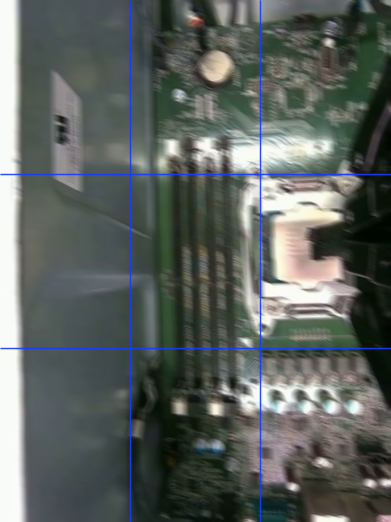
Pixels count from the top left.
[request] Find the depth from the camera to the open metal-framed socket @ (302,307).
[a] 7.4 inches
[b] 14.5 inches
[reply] a
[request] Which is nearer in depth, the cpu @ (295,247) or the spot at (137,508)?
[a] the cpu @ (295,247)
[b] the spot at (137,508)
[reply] b
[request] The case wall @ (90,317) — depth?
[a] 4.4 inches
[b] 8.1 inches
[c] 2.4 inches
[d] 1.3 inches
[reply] a
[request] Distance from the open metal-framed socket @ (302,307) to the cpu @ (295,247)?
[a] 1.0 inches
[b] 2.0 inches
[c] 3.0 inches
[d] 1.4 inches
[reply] d
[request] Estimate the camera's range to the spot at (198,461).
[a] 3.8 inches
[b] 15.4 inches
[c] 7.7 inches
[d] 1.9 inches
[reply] c
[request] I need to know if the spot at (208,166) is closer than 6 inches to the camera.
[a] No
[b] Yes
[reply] a
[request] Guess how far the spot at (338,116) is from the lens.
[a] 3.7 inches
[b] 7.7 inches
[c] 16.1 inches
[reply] b
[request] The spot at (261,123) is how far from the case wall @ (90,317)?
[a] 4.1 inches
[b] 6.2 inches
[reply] b
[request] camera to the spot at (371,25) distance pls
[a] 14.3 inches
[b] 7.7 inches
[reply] b
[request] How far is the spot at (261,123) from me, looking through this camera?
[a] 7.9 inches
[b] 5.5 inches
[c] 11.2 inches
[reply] a
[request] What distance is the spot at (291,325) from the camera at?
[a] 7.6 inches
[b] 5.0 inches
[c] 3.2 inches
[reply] a
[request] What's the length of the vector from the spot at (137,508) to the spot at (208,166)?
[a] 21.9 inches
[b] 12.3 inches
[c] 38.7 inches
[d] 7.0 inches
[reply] d
